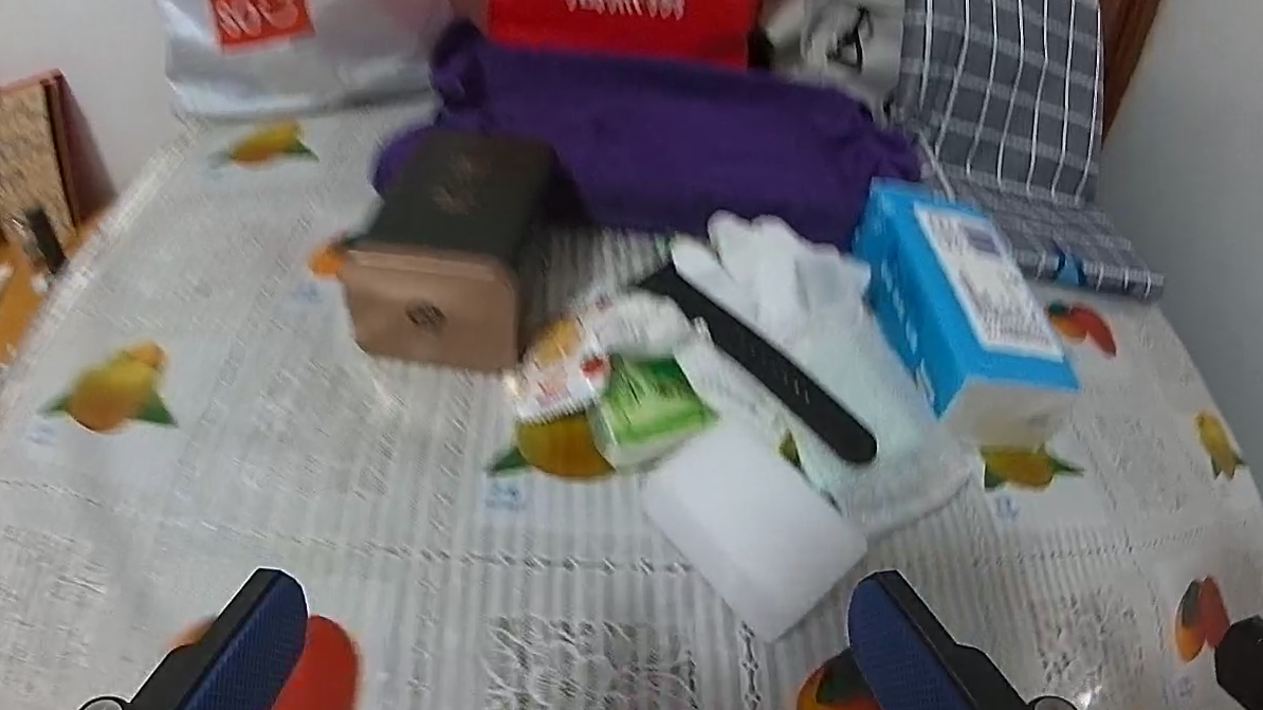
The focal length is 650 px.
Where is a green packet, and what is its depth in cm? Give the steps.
Pixel: (652, 406)
Edges: (593, 436), (685, 374)
Size in pixels = sqrt((685 - 593)**2 + (436 - 374)**2) = 111 px
Actual size ~ 4.8 cm
Distance from the camera = focal length * actual size / size in pixels = 650 * 4.8 / 111 = 28.1 cm
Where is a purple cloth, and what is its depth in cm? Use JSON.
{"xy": [663, 144], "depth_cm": 46.2}
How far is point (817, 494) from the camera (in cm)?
24.1
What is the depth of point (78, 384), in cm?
28.2
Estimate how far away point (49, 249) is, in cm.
54.1
